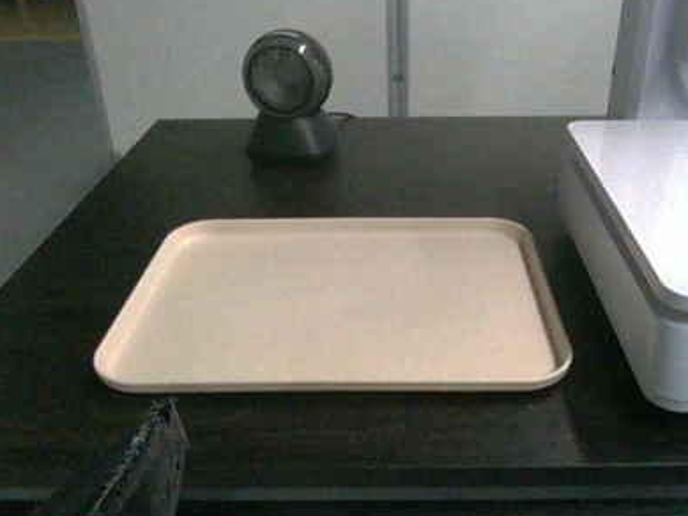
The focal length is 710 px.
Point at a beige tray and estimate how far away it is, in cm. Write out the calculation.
Location: (412, 303)
Opposite edges: (124, 305), (552, 303)
Span in the image = √((552 - 124)² + (305 - 303)²) = 428 px
True span ≈ 29.9 cm
Depth = focal length × true span / span in the image = 710 × 29.9 / 428 = 49.6 cm
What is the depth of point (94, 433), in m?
0.40
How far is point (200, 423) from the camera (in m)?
0.41
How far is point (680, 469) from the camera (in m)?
0.38
